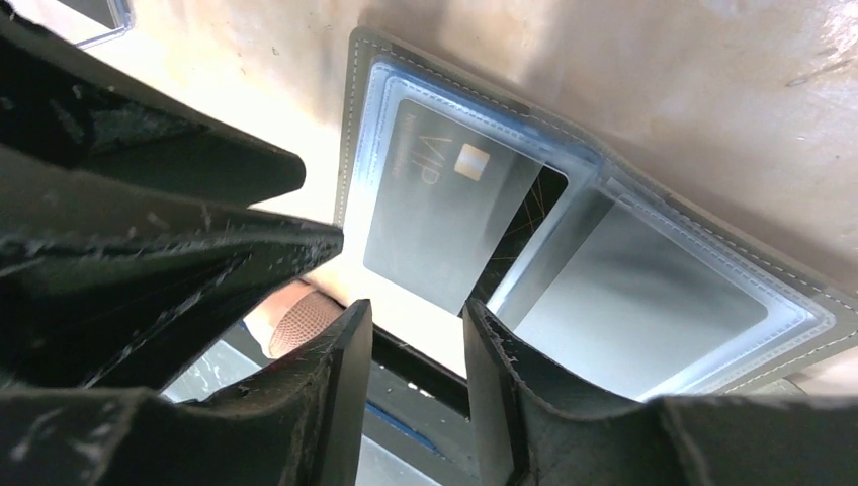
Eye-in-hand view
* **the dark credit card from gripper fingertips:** 4cm.
